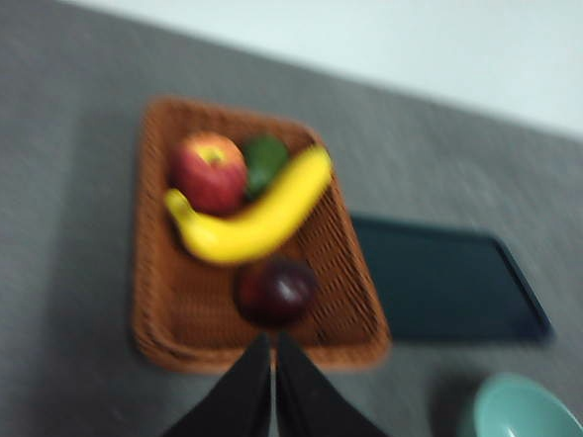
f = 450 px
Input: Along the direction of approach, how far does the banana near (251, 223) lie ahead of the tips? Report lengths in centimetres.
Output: The fingertips would draw even with the banana near (251, 223) after a forward move of 26.9 centimetres.
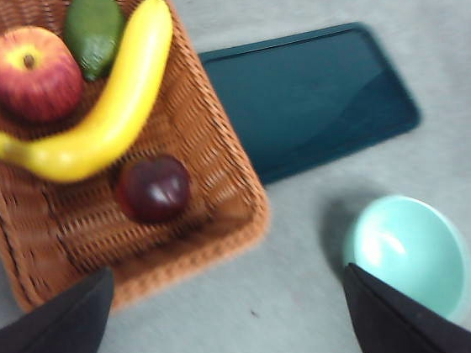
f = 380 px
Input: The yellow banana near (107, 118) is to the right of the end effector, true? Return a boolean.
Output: false
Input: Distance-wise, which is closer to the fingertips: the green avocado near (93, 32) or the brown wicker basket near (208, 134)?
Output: The hand is nearer to either the green avocado near (93, 32) or the brown wicker basket near (208, 134), and that one is the brown wicker basket.
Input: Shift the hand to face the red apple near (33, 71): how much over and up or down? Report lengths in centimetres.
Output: To center the red apple near (33, 71) on the tool axis, the gripper moves 14.9 centimetres to the left and 4.9 centimetres up.
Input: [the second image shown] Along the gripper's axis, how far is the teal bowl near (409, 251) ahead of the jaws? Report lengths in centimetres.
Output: In the gripper's forward direction, the gap from the tips to the teal bowl near (409, 251) measures 25.9 centimetres.
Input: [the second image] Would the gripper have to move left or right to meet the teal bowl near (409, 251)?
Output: For alignment with the teal bowl near (409, 251), the direction of travel is right.
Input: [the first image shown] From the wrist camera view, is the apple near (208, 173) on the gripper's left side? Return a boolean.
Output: true
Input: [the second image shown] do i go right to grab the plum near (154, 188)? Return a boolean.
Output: false
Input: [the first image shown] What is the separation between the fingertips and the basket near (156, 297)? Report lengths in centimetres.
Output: Straight-line range from the fingertips to the basket near (156, 297): 20.6 centimetres.
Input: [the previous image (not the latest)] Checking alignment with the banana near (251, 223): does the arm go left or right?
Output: Aligning the TCP with the banana near (251, 223) requires a shift to the left.
